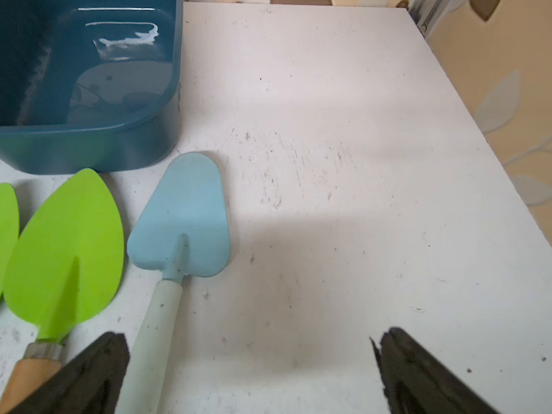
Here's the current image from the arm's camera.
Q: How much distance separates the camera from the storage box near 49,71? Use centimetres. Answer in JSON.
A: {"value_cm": 24.2}
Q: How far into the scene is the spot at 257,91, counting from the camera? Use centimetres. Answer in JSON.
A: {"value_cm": 27.9}
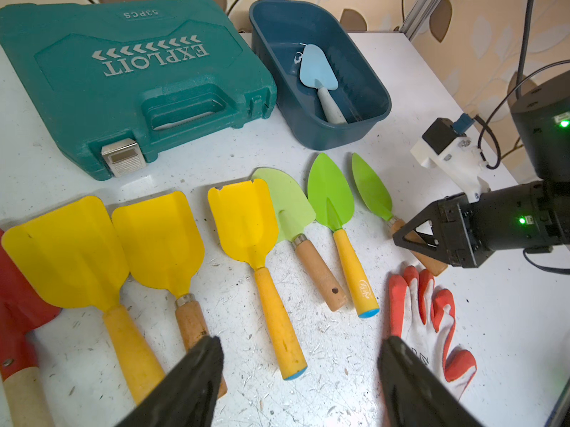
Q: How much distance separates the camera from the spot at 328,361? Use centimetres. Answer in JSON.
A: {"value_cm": 25.7}
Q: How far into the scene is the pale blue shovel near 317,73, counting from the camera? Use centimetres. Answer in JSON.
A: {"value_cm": 42.9}
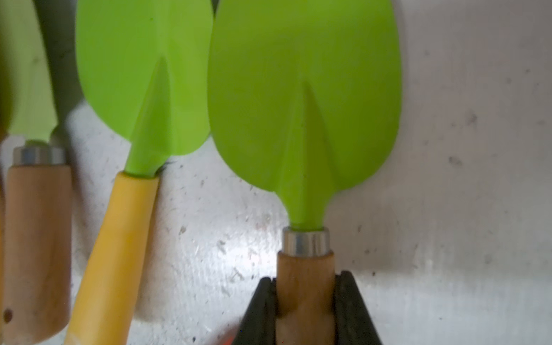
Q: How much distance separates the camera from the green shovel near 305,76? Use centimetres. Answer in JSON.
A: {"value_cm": 8.5}
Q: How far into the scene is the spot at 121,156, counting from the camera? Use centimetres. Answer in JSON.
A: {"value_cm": 13.0}
